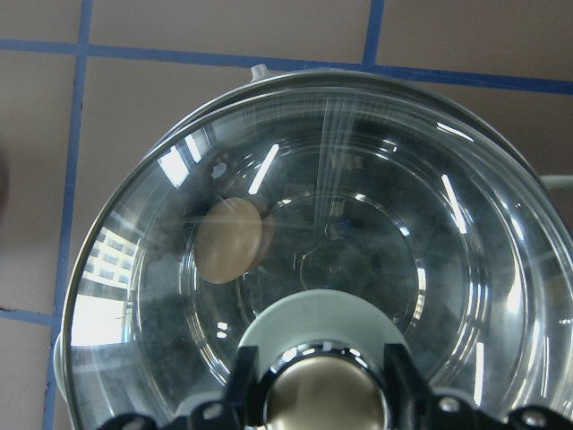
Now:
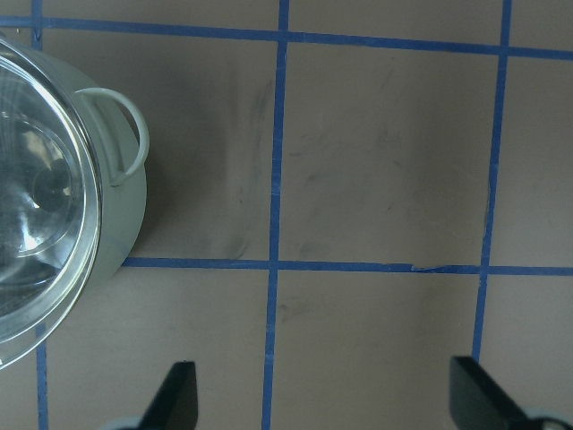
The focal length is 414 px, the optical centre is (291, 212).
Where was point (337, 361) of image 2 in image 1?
out of view
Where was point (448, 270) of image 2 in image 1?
out of view
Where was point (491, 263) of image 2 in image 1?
out of view
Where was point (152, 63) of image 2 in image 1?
[512, 127]
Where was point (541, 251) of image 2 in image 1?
out of view
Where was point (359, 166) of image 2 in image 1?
out of view
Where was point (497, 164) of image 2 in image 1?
out of view
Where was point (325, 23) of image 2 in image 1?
out of view
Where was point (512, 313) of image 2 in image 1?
out of view
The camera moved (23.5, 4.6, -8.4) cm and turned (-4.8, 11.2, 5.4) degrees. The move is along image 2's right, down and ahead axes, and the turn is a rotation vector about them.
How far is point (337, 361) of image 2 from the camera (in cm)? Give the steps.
In image 1: out of view, so can't triangulate
Depth by eye ≈ 46.5 cm
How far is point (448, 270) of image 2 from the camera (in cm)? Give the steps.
In image 1: out of view, so can't triangulate
Depth by eye ≈ 46.3 cm
